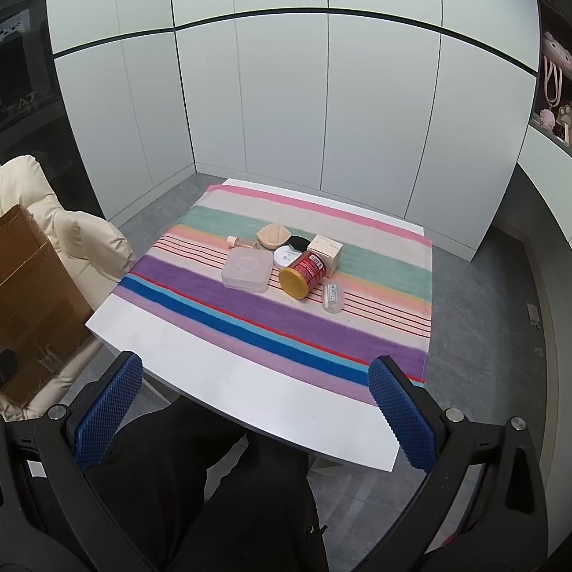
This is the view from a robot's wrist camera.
How wide is the translucent square container at pixel <248, 267>, for grasping purposes (centimetres)? Leave out the unit. -> 8.2
Estimate how far from the lens the striped cloth at pixel <383, 273> is. [centimetres] Leave out the unit. -> 47.9
How far is it from the yellow lid at pixel <292, 283> over to the striped cloth at pixel <383, 273> (centimetres)? Leave out the unit. -> 19.3
